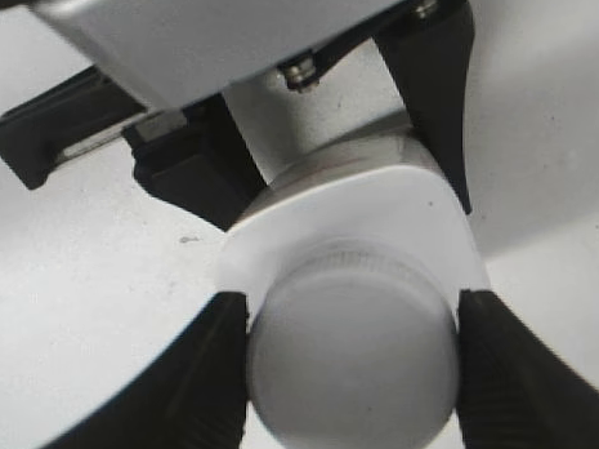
sensor-to-round white cap distance: 10.4 cm
